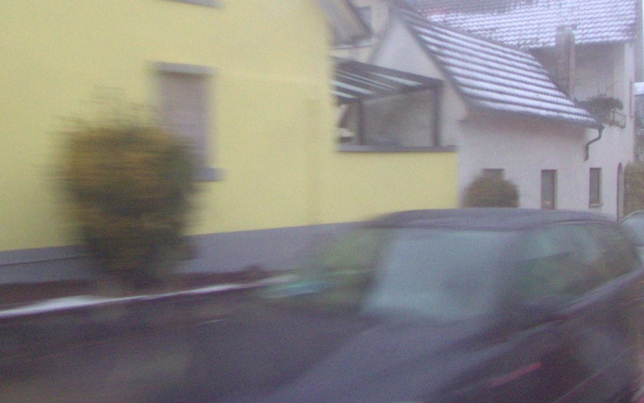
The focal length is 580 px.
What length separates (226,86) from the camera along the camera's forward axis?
368 inches

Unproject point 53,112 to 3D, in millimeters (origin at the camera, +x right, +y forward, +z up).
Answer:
(-3602, 7692, 1147)

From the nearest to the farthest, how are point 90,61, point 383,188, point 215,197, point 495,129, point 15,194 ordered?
1. point 15,194
2. point 90,61
3. point 215,197
4. point 383,188
5. point 495,129

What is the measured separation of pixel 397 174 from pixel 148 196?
589 centimetres

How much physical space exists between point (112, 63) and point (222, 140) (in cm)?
204

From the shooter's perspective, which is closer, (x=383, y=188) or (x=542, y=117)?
(x=383, y=188)

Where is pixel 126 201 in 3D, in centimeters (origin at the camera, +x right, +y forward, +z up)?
(-224, 660, 0)

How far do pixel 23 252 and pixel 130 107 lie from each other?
2310 mm

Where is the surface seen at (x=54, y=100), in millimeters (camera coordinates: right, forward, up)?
(-3581, 7666, 1296)

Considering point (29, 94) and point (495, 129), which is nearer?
point (29, 94)

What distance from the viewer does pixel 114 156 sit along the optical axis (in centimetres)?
666

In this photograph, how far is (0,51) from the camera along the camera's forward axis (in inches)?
285

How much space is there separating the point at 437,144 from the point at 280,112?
3.52 meters

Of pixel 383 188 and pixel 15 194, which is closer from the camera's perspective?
pixel 15 194

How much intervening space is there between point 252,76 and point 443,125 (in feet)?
15.1

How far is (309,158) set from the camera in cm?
1050

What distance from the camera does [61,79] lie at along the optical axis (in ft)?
25.4

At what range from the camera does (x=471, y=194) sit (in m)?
12.1

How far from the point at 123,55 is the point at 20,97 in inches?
60.2

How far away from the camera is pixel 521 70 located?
1557cm

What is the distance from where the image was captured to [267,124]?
32.5 ft

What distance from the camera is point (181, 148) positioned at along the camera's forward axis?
23.5ft

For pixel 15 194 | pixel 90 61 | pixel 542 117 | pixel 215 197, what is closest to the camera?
pixel 15 194
